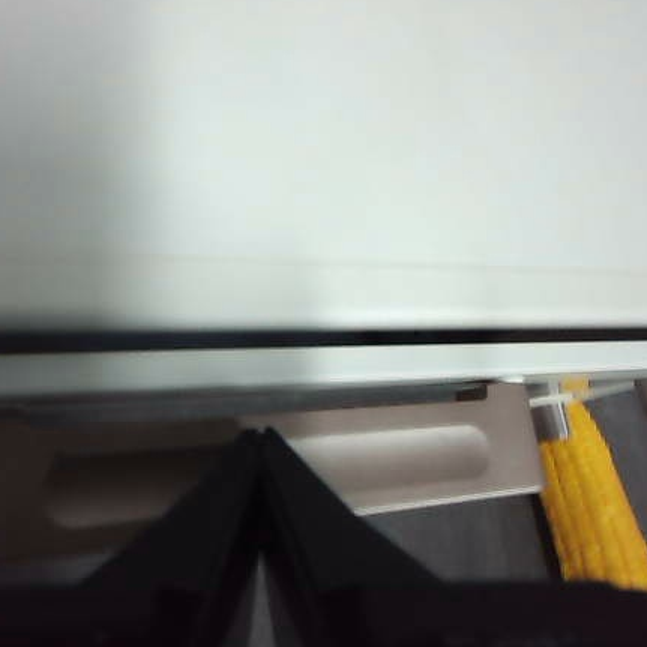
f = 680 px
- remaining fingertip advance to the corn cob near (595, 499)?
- 8.1 inches in the pointing direction.
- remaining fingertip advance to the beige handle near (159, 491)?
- 0.4 inches in the pointing direction.
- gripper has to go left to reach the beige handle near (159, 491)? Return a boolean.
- true
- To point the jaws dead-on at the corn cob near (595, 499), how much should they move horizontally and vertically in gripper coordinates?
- Move the gripper 7.1 inches right and 6.0 inches down.
